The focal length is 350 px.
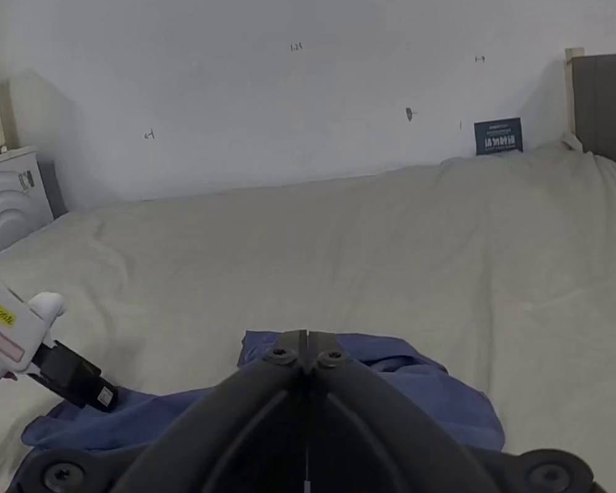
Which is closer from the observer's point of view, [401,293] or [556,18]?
[401,293]

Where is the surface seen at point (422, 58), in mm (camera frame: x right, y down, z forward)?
(379, -594, 984)

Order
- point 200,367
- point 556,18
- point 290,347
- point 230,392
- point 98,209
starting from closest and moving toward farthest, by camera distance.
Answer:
point 230,392
point 290,347
point 200,367
point 556,18
point 98,209

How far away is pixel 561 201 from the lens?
596 mm

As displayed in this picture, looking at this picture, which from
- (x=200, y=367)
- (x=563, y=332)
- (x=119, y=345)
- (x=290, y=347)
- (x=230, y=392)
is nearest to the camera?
(x=230, y=392)

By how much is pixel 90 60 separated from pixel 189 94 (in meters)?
0.529

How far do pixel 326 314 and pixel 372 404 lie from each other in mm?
401

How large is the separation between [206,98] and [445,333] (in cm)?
111.9

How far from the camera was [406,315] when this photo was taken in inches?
17.24

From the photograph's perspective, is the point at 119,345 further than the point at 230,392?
Yes

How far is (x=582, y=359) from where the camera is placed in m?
0.290

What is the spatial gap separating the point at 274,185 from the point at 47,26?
1332 mm

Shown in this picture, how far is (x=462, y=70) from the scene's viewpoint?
3.209 ft

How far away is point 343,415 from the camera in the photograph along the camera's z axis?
0.078 metres

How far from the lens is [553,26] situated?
840mm

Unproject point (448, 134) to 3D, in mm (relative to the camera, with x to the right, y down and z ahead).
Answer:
(476, -363, 1078)

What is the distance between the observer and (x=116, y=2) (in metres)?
1.022

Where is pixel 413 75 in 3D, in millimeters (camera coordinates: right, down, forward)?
(348, -544, 1014)

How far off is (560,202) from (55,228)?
1514 millimetres

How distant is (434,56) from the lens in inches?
38.35

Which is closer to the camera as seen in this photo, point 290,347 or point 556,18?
point 290,347

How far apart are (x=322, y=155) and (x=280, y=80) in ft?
0.984

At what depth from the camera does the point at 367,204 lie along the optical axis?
2.741ft
